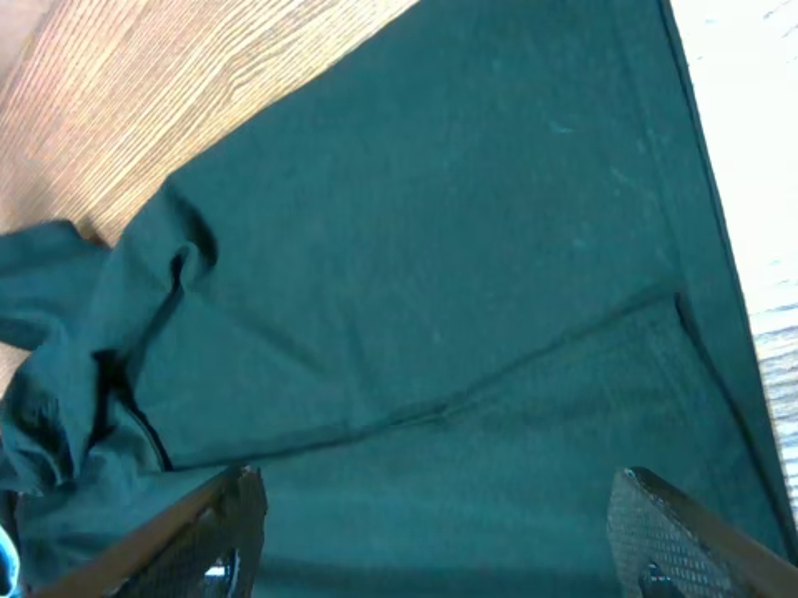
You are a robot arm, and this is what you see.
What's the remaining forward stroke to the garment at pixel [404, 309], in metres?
0.190m
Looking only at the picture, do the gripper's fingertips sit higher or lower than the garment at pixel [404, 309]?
Lower
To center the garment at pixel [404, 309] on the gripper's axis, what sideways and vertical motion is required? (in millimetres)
Left by 18mm, down by 56mm
